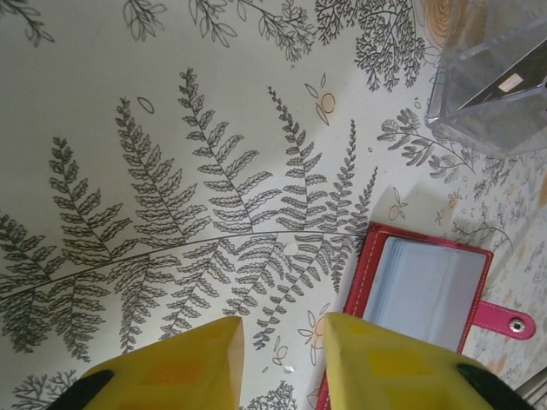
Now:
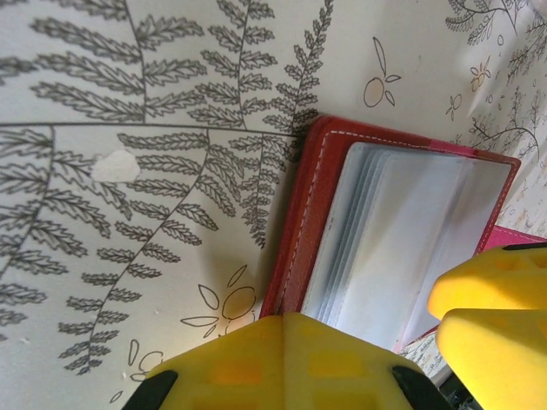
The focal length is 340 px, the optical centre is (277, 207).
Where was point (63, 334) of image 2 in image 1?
[257, 325]
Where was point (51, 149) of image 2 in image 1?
[275, 241]
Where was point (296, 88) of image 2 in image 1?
[358, 213]
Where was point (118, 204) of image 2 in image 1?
[288, 265]
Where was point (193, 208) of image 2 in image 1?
[312, 269]
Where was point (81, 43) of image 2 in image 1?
[291, 203]
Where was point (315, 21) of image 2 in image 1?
[368, 184]
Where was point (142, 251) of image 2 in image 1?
[291, 288]
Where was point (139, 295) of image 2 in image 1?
[286, 311]
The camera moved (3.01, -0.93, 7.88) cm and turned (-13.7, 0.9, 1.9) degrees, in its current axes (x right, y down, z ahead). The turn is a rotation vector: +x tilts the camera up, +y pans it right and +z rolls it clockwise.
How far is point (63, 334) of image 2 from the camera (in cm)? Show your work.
Same point in image 1: (257, 325)
Lens distortion: small
Without the rotation = (257, 325) rotated by (13.7, -0.9, -1.9) degrees = (255, 240)
Parallax in x = 255 - 63 = 192 px
Pixels from centre = 255 - 277 = -22 px
Depth = (focal length * move right - pixels from centre * move ahead) / parallax = (340 * 3.01 - (-22) * 7.88) / 192 = (1023.4 - (-173.36)) / 192 = 1196.76 / 192 = 6.2 cm
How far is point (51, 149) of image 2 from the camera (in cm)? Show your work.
Same point in image 1: (275, 241)
Lens distortion: small
Without the rotation = (275, 241) rotated by (13.7, -0.9, -1.9) degrees = (269, 159)
Parallax in x = 269 - 51 = 218 px
Pixels from centre = 269 - 277 = -8 px
Depth = (focal length * move right - pixels from centre * move ahead) / parallax = (340 * 3.01 - (-8) * 7.88) / 218 = (1023.4 - (-63.04)) / 218 = 1086.44 / 218 = 5.0 cm
